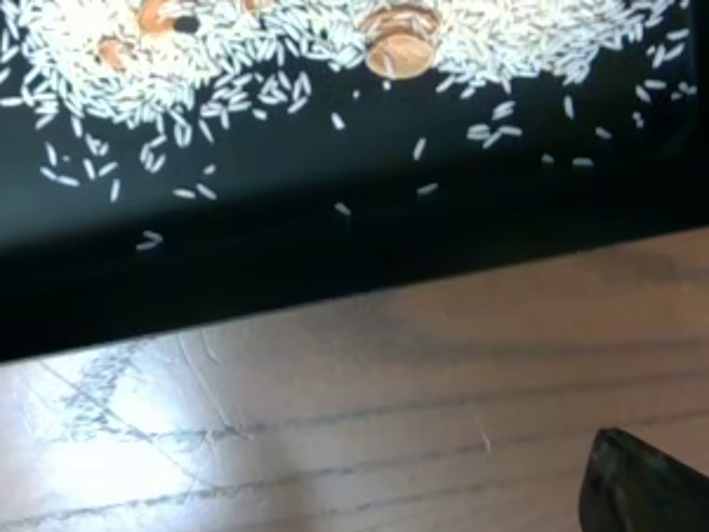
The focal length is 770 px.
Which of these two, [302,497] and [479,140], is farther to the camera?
[302,497]

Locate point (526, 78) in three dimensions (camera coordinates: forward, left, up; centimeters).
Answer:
(23.7, -5.0, 5.6)

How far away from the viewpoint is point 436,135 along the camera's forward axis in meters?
0.237

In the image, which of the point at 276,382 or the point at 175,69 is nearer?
the point at 175,69

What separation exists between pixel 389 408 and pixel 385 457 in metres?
0.019

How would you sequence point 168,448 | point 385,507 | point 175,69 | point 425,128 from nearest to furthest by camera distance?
point 175,69
point 425,128
point 168,448
point 385,507

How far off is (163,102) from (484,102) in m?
0.095

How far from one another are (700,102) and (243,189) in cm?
14.0

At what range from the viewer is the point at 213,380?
0.827 feet

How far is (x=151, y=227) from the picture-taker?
228 mm

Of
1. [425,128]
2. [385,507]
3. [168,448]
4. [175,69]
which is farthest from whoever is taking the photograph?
[385,507]

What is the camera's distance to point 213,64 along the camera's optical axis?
215 millimetres

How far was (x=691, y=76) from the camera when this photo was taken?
24.7 centimetres

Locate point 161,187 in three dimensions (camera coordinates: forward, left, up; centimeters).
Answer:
(22.5, 5.8, 2.4)

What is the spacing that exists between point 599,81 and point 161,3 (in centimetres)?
13.2

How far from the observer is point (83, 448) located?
0.251 metres

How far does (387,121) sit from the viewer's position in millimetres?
233

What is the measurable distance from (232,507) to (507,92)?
0.165 meters

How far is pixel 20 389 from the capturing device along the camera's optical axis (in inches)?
9.42

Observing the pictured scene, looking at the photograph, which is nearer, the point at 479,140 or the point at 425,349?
the point at 479,140

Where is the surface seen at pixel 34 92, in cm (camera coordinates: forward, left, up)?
(20.7, 9.3, 5.0)

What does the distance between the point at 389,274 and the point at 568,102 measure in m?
0.080

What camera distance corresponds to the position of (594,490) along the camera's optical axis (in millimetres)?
102
